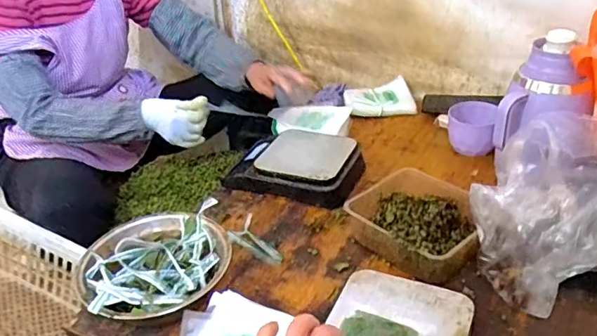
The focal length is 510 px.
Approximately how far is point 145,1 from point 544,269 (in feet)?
3.205

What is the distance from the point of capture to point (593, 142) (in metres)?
0.513

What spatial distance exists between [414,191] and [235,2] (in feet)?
2.298

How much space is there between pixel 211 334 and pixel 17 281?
525 mm

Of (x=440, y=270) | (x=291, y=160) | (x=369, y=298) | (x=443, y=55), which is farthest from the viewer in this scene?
(x=443, y=55)

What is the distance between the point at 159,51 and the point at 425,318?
46.31 inches

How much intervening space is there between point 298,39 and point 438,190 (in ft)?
1.948

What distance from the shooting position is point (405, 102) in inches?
41.61

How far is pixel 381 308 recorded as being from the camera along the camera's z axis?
563 millimetres

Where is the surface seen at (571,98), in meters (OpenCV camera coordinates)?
(0.404, -0.102, 0.751)

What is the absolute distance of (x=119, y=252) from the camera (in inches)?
26.03

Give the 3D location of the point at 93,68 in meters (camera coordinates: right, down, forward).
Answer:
(-0.425, -0.206, 1.054)

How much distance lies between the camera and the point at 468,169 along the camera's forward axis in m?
0.872

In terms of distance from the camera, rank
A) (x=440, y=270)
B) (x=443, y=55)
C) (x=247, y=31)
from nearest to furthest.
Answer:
(x=440, y=270)
(x=443, y=55)
(x=247, y=31)

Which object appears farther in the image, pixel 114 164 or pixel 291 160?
pixel 114 164

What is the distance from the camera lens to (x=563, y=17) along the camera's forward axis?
2.980 ft

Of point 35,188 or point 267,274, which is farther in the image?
point 35,188

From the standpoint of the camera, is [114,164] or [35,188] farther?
[114,164]

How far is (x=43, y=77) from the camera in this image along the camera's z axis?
0.960 m

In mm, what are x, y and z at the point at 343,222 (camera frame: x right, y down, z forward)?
(67, 82, 766)

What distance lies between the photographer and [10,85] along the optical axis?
935mm

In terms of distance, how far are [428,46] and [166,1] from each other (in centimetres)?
59.6

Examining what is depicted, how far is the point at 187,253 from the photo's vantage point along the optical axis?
685 millimetres
